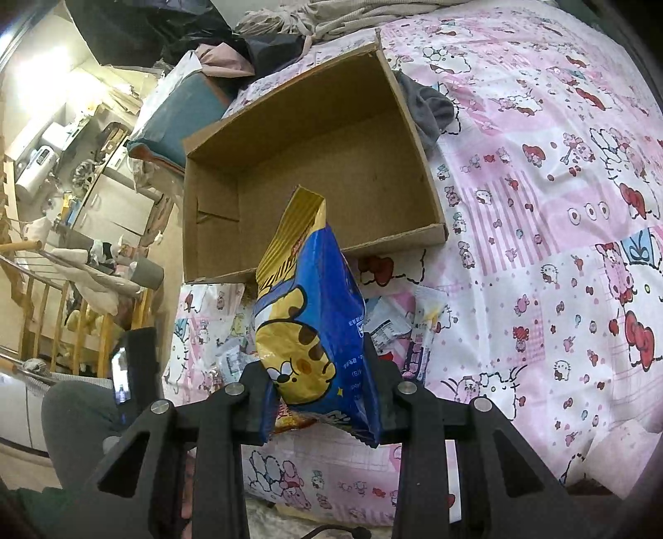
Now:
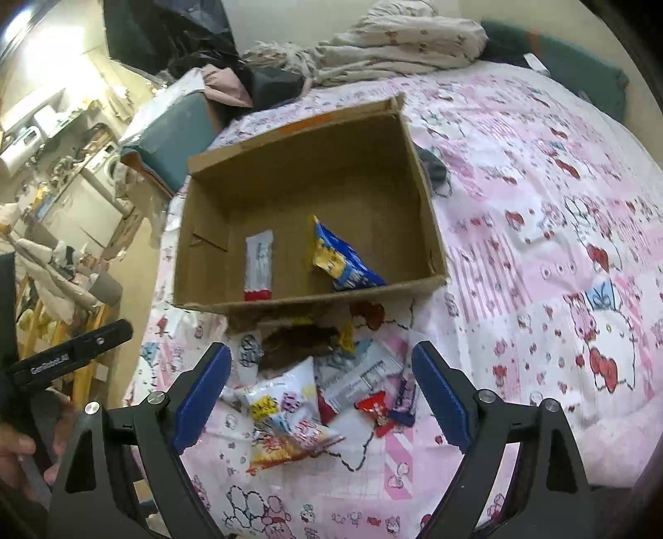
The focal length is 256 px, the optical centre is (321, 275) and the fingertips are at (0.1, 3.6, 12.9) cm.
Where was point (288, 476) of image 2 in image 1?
[298, 442]
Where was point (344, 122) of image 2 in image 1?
[319, 72]
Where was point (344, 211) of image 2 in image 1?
[343, 164]
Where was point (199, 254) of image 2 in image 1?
[208, 229]
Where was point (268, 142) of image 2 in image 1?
[250, 108]
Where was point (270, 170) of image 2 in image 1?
[262, 135]
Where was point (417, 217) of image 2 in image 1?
[415, 161]
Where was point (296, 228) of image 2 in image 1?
[299, 188]
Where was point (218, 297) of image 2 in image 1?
[233, 267]
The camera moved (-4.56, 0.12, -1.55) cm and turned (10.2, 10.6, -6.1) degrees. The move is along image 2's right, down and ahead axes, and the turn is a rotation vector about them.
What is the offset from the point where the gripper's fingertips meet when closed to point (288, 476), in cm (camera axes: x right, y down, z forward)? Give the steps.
Same point in image 1: (298, 442)
Lens distortion: noticeable, but triangulation still works here
With the camera's turn undone = (298, 442) rotated by (-10.2, -10.6, 6.1) degrees = (217, 520)
Shift in x = 217 - 288 = -71 px
Pixels from centre = 217 - 321 = -104 px
Depth = (focal length · move right - pixels from centre · move ahead) / shift = (256 · (-4.56) - (-104) · (-1.55)) / (-71) = (-1167.36 - 161.2) / (-71) = -1328.56 / (-71) = 18.7 cm
Right of the camera ≈ -3.1 cm
Down from the camera ≈ 19.2 cm
From the fingertips = (right, down, depth) - fingertips = (-3.1, 19.2, 18.7) - (0.1, 3.6, 12.9) = (-3.2, 15.6, 5.8) cm
Between the fingers? no
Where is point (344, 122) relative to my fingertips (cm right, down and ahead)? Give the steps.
Same point in image 1: (319, 72)
Lens distortion: noticeable, but triangulation still works here
With the camera's turn undone = (319, 72) rotated by (-10.2, -10.6, 6.1) degrees = (291, 134)
Shift in x = 291 - 344 = -53 px
Pixels from centre = 291 - 321 = -30 px
Depth = (focal length · move right - pixels from centre · move ahead) / shift = (256 · (-4.56) - (-30) · (-1.55)) / (-53) = (-1167.36 - 46.5) / (-53) = -1213.86 / (-53) = 22.9 cm
Right of the camera ≈ 2.4 cm
Down from the camera ≈ -15.7 cm
From the fingertips = (right, down, depth) - fingertips = (2.4, -15.7, 22.9) - (0.1, 3.6, 12.9) = (2.3, -19.3, 10.0) cm
Between the fingers? no
